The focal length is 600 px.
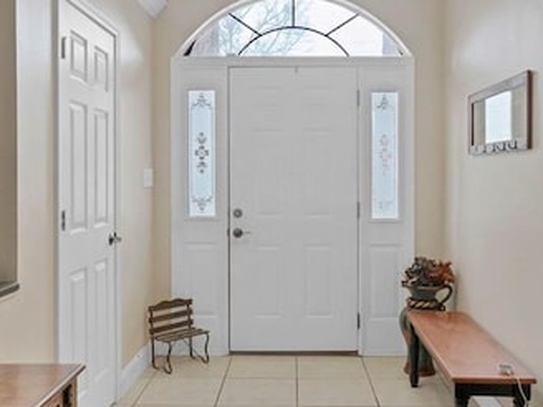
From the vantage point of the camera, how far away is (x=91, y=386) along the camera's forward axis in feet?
10.3

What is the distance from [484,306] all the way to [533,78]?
1.38 m

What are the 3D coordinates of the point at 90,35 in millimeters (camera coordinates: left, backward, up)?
(941, -3091, 873)

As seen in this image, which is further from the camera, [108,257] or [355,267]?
[355,267]

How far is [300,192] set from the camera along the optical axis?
438cm

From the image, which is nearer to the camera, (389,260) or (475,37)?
(475,37)

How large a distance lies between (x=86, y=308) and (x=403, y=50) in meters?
2.82

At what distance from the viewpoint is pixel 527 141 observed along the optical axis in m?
2.70

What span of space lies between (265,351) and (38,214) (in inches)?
93.0

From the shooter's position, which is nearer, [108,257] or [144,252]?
[108,257]

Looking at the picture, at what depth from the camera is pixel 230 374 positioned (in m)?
3.97

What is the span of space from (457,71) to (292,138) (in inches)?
48.4

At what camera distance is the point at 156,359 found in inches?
168

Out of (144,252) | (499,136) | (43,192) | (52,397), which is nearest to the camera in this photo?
(52,397)

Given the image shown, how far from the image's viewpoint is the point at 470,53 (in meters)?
3.64

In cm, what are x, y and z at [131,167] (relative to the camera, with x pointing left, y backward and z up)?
(89, -380, 23)

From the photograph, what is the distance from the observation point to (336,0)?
170 inches

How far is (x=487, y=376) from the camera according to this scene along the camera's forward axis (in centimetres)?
258

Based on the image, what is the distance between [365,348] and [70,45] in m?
2.90

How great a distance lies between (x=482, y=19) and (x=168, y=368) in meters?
2.97

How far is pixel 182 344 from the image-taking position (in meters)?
4.41

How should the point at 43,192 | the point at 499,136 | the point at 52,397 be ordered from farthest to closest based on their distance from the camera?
the point at 499,136 > the point at 43,192 > the point at 52,397

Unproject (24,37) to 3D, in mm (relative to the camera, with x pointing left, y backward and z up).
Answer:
(976, -2351, 657)
